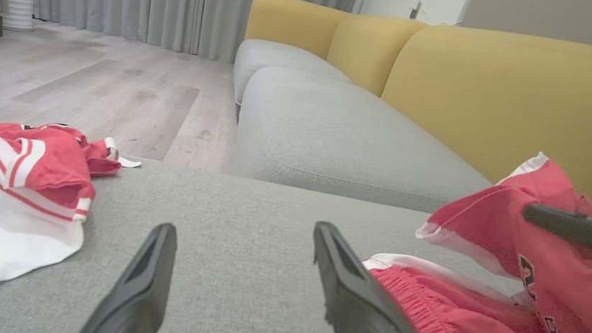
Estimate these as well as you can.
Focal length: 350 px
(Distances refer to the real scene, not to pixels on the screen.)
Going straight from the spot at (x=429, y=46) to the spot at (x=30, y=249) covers 1.48 m.
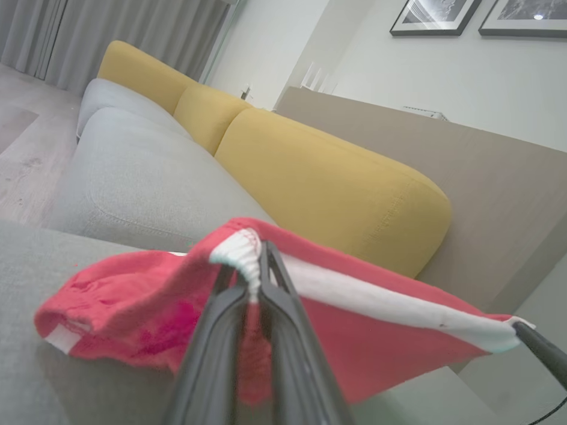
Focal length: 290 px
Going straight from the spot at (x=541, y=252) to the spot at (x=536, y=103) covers 0.66 m.
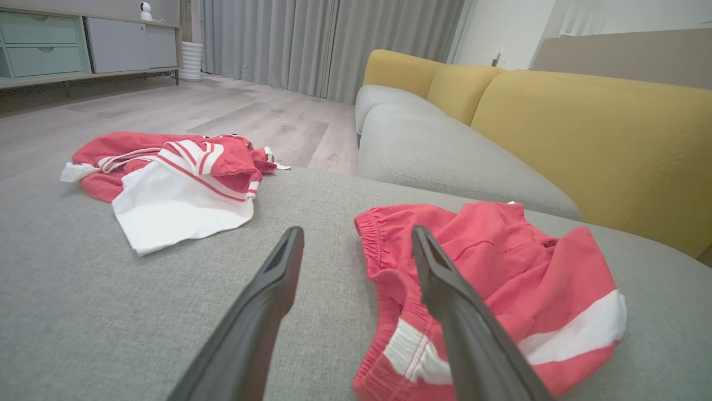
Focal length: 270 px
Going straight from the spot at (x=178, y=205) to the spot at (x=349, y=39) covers 3.60 m.
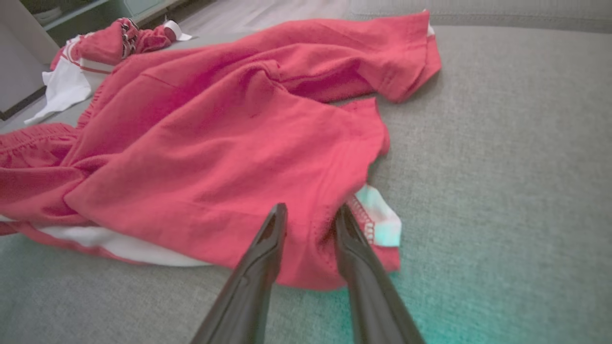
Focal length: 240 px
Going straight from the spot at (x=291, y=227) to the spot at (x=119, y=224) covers 0.09 m.
